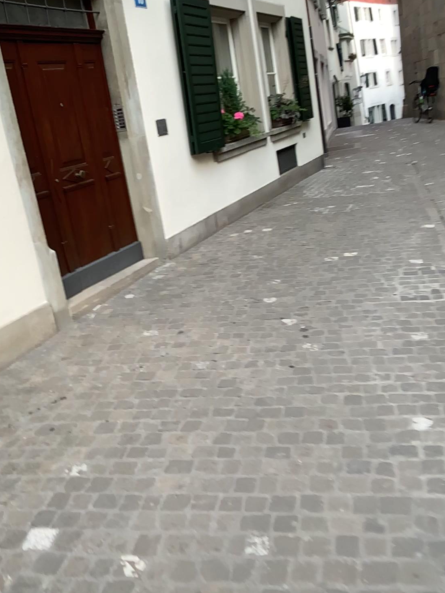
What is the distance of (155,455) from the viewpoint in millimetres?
2786

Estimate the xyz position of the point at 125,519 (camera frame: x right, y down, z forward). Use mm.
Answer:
(-356, 813, 2406)

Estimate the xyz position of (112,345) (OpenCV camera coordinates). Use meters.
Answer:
(-0.69, 0.31, 4.11)

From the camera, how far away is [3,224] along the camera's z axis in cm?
403

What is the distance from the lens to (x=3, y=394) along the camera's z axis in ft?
11.8

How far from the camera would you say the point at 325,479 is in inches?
97.6

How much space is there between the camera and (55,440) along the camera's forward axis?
9.92ft

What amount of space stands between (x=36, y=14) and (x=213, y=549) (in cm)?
400

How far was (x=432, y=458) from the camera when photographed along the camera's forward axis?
8.31 feet

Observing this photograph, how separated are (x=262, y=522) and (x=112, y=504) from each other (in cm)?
59

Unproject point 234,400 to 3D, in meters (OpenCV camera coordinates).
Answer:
(0.06, 0.51, 3.19)

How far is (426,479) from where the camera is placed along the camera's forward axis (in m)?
2.41

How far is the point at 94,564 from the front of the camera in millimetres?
2202

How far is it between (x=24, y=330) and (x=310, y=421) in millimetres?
2139

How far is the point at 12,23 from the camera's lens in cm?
443

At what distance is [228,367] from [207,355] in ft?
0.79

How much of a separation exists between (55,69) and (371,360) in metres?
3.20
